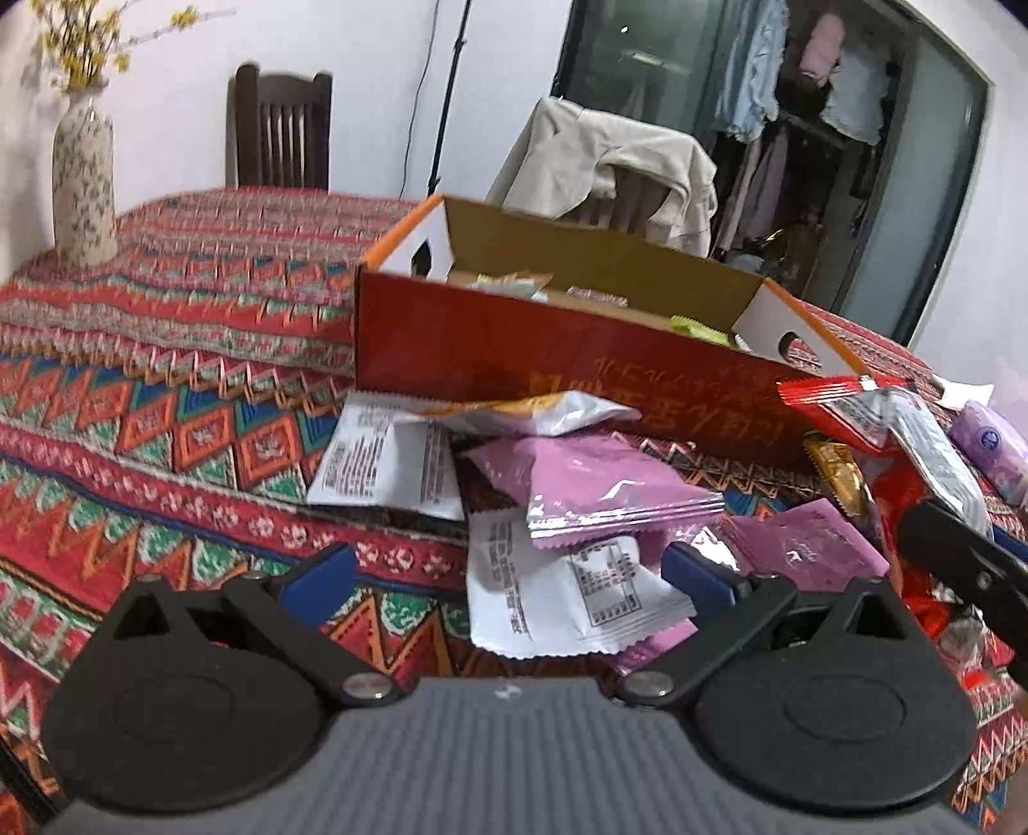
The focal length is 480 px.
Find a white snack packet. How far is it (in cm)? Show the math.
Pixel: (579, 598)
Edges: (467, 586), (655, 575)
Size in pixels = √((655 − 467)² + (586 − 575)²) = 188 px
True size ≈ 5.6 cm
Distance from the camera = focal length × true size / size in pixels = 480 × 5.6 / 188 = 14.3 cm
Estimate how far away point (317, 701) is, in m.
0.053
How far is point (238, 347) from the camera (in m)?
0.256
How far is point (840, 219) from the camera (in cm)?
281.9
